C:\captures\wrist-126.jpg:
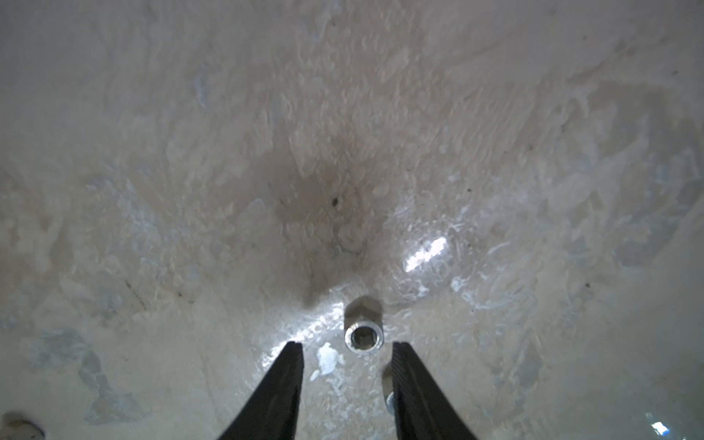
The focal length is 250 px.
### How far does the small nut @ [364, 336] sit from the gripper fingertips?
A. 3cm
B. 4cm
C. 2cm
C

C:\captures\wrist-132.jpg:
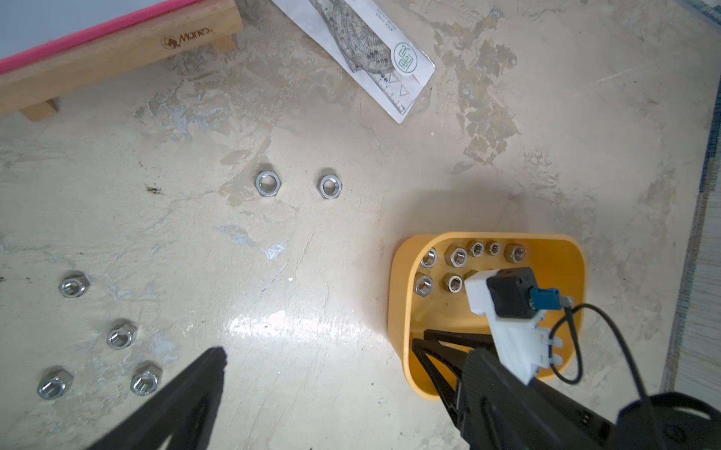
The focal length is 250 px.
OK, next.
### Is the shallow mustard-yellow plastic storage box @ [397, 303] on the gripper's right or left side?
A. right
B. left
A

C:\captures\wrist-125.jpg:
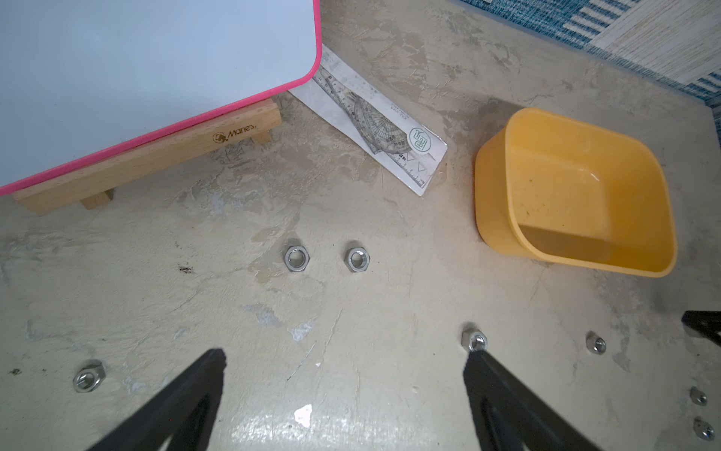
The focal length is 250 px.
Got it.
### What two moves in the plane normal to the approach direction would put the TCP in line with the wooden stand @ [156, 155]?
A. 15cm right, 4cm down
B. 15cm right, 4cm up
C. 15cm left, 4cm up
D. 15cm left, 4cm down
C

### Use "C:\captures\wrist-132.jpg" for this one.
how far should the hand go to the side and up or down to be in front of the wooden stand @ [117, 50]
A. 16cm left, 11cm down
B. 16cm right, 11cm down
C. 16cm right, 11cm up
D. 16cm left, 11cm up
D

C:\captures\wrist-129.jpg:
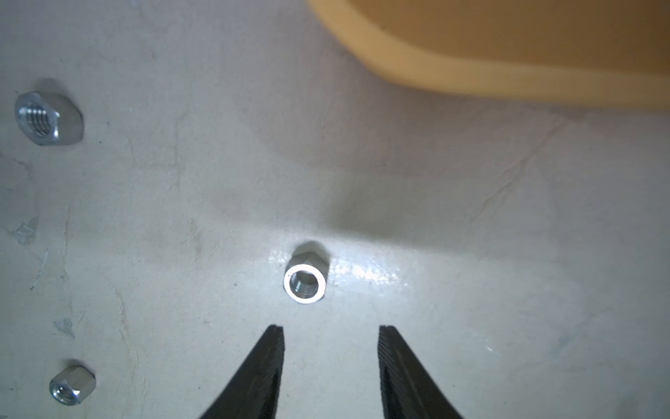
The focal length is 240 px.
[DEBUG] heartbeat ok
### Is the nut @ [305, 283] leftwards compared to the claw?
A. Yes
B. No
A

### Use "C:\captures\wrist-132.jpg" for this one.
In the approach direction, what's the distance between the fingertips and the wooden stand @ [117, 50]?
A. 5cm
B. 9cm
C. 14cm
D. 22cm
C

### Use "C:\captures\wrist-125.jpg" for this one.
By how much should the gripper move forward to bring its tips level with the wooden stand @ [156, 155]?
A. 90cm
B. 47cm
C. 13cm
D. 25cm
C

